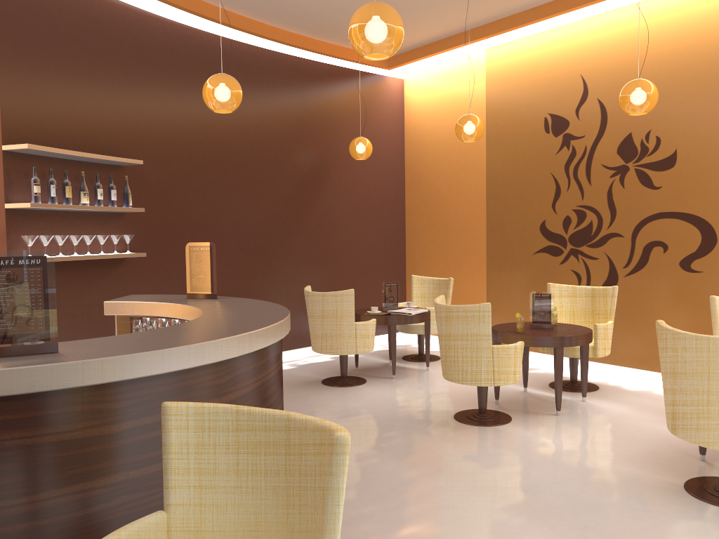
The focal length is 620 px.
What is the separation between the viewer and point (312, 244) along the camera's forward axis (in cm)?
809

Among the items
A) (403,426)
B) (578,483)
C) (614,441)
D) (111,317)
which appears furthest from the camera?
(111,317)

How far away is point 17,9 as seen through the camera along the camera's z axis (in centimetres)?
491

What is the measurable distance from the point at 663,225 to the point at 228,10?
16.7 feet

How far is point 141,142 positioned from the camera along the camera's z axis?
20.2 ft

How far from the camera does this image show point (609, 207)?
669 cm

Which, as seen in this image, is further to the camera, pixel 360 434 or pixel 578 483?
pixel 360 434

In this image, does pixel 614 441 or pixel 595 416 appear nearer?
pixel 614 441

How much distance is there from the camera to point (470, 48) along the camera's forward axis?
25.8 feet

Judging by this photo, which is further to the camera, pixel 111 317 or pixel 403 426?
pixel 111 317

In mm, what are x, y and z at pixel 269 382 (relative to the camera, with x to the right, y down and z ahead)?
(-473, 596, 3292)

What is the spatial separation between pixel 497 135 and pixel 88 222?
488 cm

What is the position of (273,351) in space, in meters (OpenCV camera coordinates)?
(-0.46, 0.44, 3.36)

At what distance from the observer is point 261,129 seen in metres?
7.46

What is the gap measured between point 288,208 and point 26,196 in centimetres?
332

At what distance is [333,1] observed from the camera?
6.52 m

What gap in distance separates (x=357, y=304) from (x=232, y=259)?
2.14 meters

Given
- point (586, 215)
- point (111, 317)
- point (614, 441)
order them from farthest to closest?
point (586, 215) > point (111, 317) > point (614, 441)

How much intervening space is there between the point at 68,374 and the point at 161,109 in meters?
4.62

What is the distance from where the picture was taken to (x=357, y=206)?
28.2ft

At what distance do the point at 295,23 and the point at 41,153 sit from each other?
344cm

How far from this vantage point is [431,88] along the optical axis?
8.65 metres

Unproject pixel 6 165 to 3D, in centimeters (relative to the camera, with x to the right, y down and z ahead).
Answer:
(-273, -81, 482)
